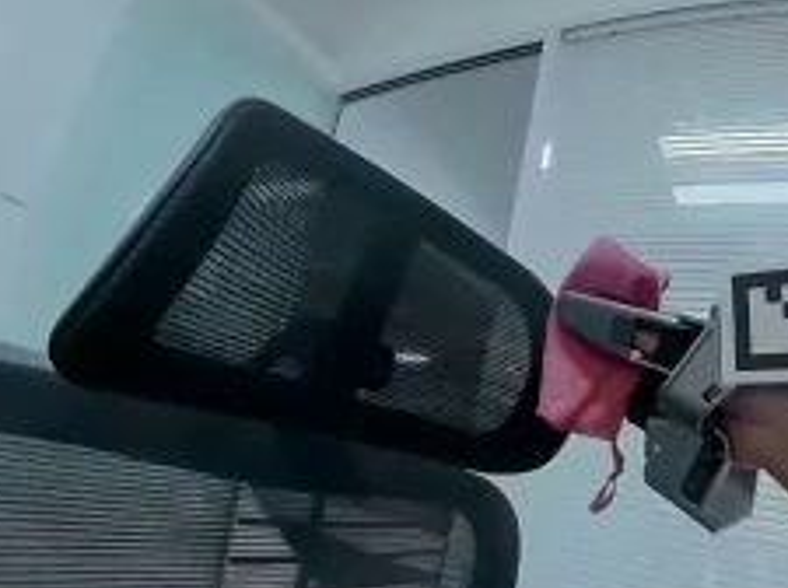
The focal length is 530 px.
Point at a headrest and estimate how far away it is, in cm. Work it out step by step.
Pixel: (316, 320)
Edge pixels: (297, 429), (355, 155)
Apparent span = √((355 - 297)² + (429 - 155)²) = 280 px
Actual span ≈ 17.2 cm
Distance from the camera = focal length · actual span / apparent span = 530 · 17.2 / 280 = 32.6 cm
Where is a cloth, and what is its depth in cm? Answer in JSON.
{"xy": [600, 372], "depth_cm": 34.4}
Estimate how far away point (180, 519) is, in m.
0.300
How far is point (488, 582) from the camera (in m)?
0.501
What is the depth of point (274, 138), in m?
0.247
